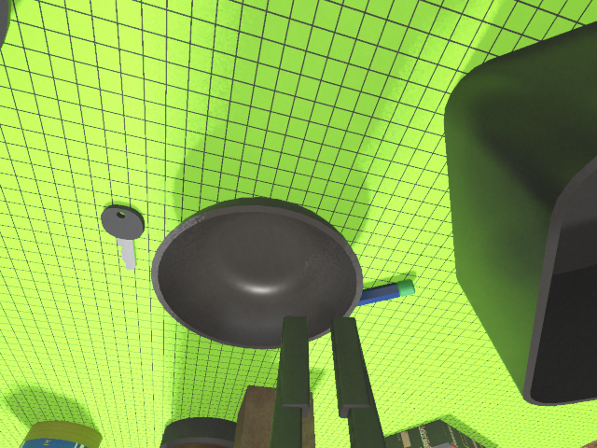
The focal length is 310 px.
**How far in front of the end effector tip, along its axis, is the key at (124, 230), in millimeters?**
56 mm

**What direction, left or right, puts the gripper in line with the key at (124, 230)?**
left

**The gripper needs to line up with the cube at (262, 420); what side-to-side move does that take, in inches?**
1.4 in left

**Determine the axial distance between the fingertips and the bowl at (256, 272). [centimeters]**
5.6 cm

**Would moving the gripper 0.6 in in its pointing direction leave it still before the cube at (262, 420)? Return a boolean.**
true

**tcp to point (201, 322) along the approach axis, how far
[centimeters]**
3.3 cm

